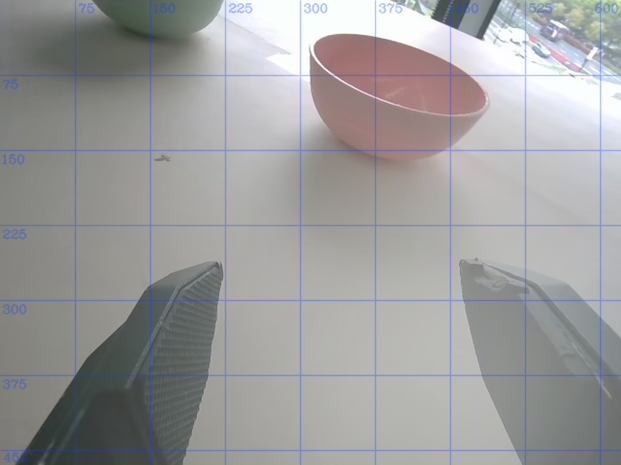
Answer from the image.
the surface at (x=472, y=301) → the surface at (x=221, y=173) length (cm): 17.3
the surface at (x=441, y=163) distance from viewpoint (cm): 29.0
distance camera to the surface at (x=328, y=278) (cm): 18.5
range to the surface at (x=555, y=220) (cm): 26.8
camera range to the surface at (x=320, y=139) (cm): 27.9
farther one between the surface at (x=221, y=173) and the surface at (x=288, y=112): surface at (x=288, y=112)
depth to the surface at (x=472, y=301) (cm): 9.2
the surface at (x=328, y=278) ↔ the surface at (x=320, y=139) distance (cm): 13.0
